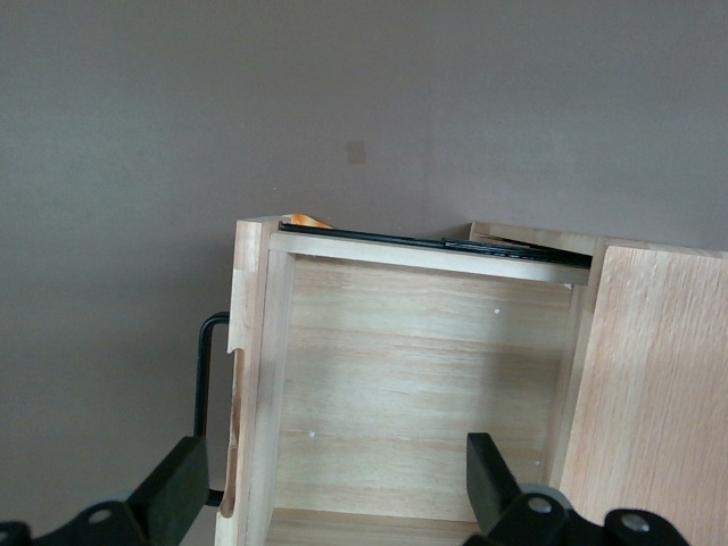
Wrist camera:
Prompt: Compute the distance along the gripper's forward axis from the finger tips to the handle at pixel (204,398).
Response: ~0.187 metres

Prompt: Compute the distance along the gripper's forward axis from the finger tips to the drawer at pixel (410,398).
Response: ~0.242 metres

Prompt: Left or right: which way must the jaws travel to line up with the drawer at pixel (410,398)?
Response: right

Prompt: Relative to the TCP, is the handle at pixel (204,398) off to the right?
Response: no

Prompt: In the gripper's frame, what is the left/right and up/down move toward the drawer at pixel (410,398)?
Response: right by 0.054 metres, down by 0.102 metres

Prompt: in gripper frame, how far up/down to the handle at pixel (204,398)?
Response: down by 0.077 metres

